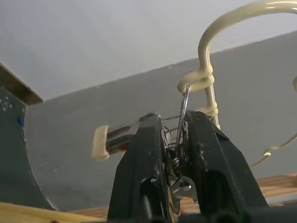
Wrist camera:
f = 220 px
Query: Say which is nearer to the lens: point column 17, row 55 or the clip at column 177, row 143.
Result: clip at column 177, row 143
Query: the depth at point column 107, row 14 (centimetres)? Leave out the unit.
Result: 74.4
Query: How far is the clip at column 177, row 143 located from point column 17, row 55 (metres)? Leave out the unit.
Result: 0.938
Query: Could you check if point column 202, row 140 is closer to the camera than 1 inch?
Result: No.
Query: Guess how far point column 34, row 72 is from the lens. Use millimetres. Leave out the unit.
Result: 932
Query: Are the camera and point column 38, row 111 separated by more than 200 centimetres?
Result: No.
